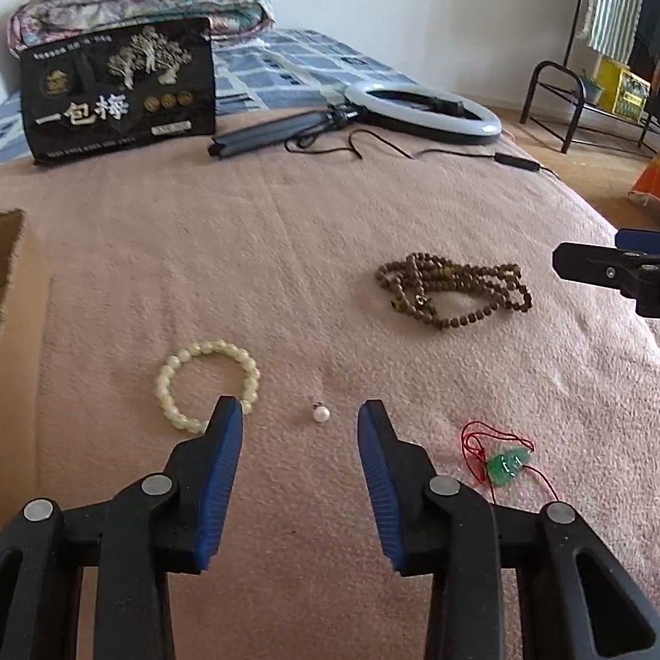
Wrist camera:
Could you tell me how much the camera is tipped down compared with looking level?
49°

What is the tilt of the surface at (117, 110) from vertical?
24°

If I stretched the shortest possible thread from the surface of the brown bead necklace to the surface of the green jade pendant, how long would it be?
91 millimeters

